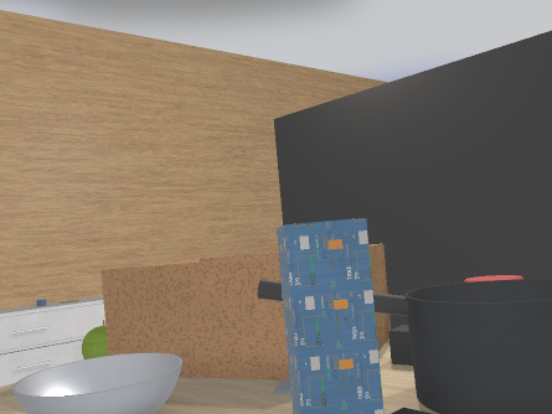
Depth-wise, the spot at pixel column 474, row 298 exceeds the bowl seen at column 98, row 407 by 17.4 cm.
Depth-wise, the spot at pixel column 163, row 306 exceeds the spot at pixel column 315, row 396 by 31.4 cm.
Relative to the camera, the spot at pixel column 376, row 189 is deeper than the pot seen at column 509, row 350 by 71.5 cm.
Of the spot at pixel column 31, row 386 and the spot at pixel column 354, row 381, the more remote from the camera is the spot at pixel column 31, row 386.
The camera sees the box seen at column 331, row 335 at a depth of 42.2 cm.
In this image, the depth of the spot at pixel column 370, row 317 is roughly 42.8 cm.
